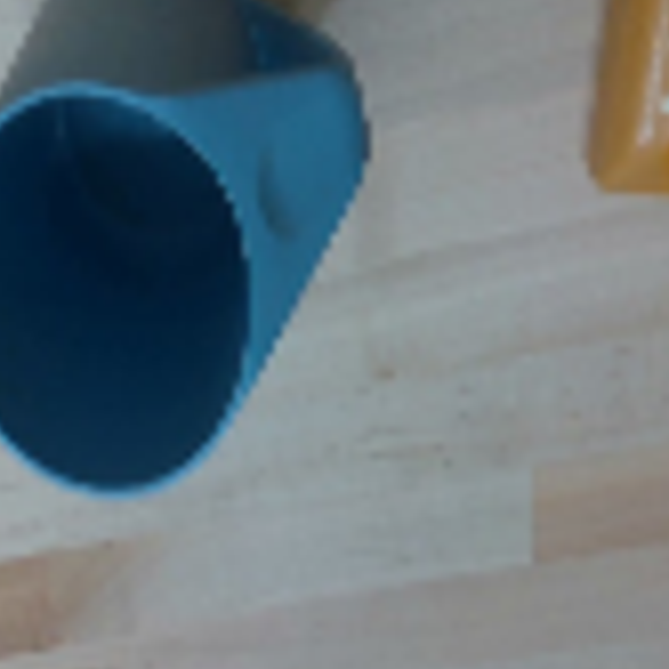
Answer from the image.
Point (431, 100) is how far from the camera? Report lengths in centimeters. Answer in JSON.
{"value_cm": 35.0}
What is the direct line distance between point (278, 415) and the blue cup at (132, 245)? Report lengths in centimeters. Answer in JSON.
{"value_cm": 7.4}
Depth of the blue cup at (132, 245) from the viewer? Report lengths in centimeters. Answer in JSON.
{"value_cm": 35.7}
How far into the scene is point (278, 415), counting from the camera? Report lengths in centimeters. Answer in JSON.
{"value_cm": 38.4}
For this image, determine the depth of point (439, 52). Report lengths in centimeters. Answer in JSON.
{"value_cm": 34.4}
